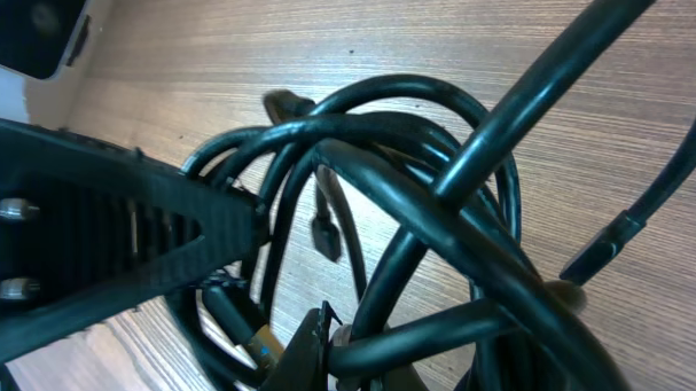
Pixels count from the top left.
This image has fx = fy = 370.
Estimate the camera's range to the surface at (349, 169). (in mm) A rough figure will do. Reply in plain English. Seen from the camera, the surface at (349, 169) lies at a depth of 76 millimeters.
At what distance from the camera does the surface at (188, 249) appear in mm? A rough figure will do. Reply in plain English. The z-distance from the camera to the surface at (188, 249) is 104 millimeters.
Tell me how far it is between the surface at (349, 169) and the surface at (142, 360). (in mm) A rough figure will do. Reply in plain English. The actual distance between the surface at (349, 169) and the surface at (142, 360) is close to 486 millimeters.
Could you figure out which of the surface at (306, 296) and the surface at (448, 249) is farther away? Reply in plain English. For the surface at (306, 296) versus the surface at (448, 249), the deeper object is the surface at (306, 296).
